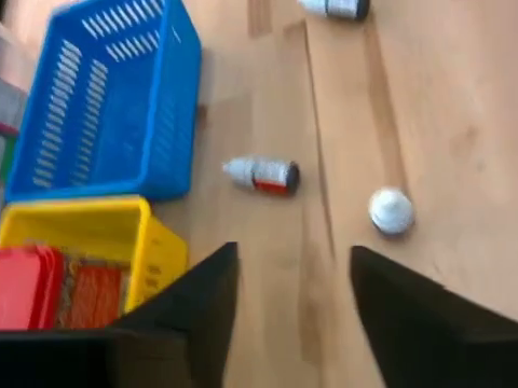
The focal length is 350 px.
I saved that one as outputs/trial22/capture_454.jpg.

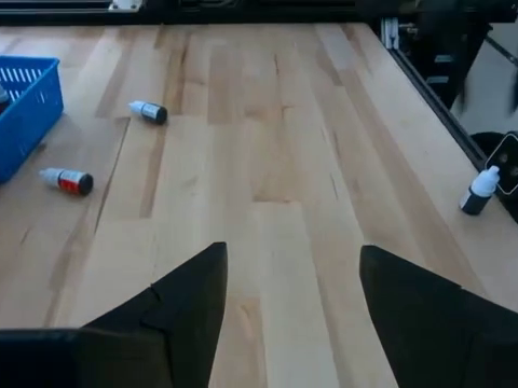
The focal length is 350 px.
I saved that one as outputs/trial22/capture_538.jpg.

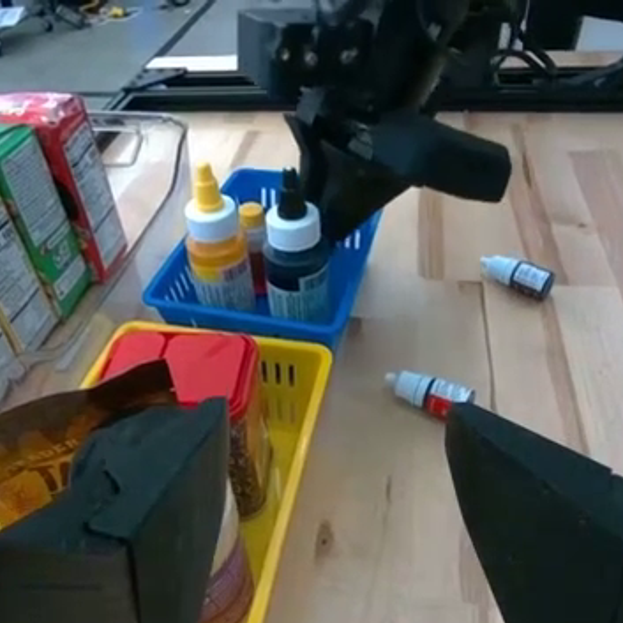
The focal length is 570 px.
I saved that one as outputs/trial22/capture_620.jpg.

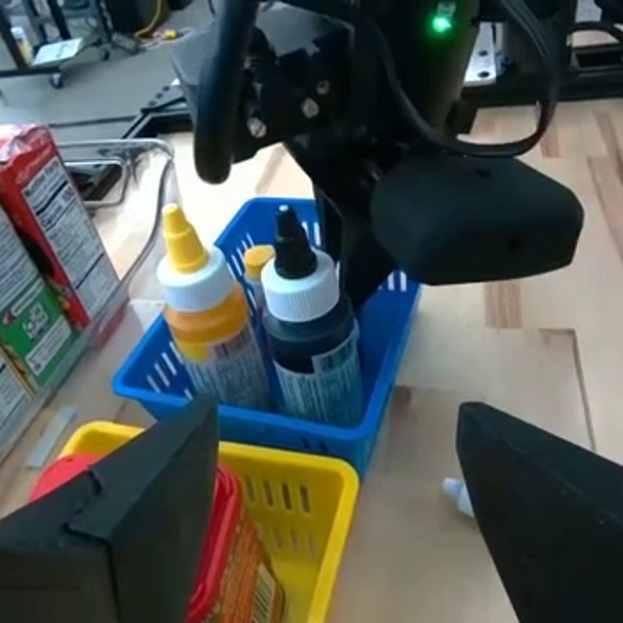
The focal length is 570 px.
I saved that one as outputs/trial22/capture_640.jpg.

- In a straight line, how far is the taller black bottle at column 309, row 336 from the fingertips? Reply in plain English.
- Around 10.1 centimetres, I'd say.
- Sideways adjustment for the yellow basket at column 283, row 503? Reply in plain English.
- Maybe 1.2 centimetres left.
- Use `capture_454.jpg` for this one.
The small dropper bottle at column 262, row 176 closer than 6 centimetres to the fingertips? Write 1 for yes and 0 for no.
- 0
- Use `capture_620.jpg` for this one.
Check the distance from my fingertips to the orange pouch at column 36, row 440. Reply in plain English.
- It's 12.1 centimetres.
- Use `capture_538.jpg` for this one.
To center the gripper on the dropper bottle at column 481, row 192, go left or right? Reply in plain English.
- Going by the photo, right.
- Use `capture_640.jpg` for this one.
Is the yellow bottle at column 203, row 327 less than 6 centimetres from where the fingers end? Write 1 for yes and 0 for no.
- 0
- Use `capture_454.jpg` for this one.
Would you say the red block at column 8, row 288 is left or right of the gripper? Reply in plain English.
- Should be left.
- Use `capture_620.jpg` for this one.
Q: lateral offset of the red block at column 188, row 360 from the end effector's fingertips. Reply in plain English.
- I'd say 5.2 centimetres left.
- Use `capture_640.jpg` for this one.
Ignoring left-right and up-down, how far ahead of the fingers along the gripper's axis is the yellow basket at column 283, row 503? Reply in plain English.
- 7.6 centimetres ahead.
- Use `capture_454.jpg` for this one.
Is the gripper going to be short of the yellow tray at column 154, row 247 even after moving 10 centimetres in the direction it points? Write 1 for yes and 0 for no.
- 0
